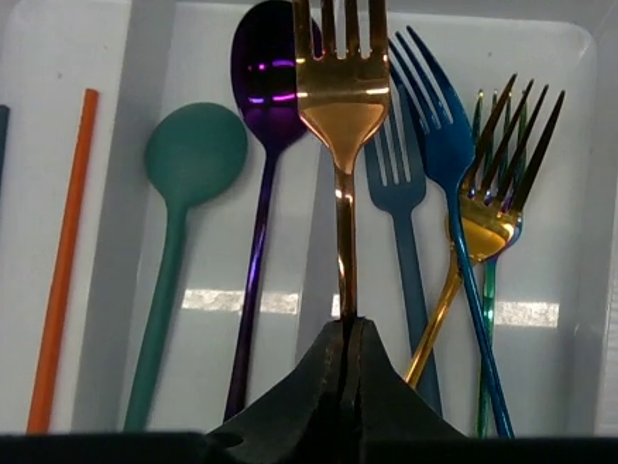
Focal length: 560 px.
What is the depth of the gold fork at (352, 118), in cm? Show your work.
True size ≈ 1.9 cm
Endpoints: (304, 121), (384, 117)
Size in pixels = √((384 − 304)² + (121 − 117)²) = 80 px
Depth = focal length × true size / size in pixels = 560 × 1.9 / 80 = 13.3 cm
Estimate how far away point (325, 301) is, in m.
0.224
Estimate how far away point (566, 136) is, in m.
0.218
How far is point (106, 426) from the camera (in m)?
0.221
